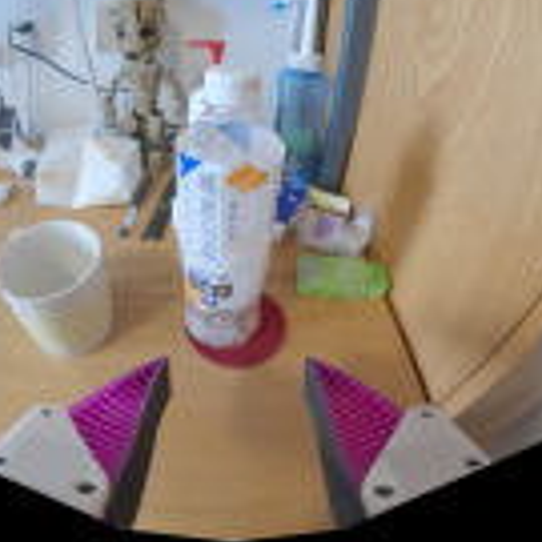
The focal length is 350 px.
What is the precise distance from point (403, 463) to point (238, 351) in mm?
214

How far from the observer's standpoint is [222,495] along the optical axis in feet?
0.64

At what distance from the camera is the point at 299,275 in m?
0.33

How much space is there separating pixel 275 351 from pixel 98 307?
14.4 cm

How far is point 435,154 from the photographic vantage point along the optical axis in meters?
0.25

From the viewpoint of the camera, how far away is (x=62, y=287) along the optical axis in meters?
0.28

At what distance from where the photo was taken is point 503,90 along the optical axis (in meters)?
0.16

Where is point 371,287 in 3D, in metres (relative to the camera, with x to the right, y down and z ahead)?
(0.097, 0.017, 0.331)

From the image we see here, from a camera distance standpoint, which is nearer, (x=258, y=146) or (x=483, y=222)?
(x=258, y=146)

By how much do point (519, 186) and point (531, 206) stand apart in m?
0.02

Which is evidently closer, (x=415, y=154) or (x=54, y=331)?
(x=54, y=331)

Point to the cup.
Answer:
(58, 283)

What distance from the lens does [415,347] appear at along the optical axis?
0.968ft

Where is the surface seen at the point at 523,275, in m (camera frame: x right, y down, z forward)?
(0.155, 0.009, 0.171)

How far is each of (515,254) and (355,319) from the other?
6.58 inches

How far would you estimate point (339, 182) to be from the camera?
0.45 metres

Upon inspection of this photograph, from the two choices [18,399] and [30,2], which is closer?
[18,399]

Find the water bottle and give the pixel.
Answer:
[230,206]

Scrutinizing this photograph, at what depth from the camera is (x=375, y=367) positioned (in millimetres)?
284

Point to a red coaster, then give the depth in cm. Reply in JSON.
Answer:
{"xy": [254, 355], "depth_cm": 28.0}
